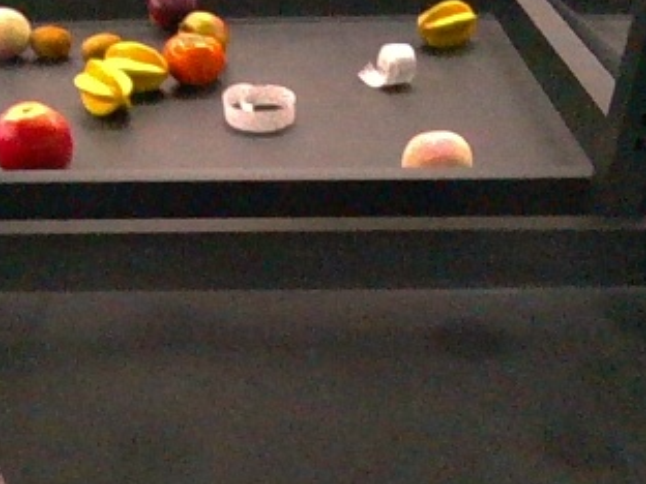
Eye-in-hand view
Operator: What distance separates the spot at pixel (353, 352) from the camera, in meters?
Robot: 0.729 meters from the camera.
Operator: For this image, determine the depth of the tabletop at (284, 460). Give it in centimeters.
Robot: It's 62.2 centimeters away.
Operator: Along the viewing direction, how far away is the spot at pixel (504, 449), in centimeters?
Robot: About 64.3 centimeters from the camera.
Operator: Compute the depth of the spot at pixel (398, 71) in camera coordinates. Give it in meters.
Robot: Close to 1.196 meters.
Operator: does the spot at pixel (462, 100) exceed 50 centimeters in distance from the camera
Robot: yep
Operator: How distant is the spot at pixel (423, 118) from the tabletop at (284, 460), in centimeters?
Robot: Close to 62.2 centimeters.
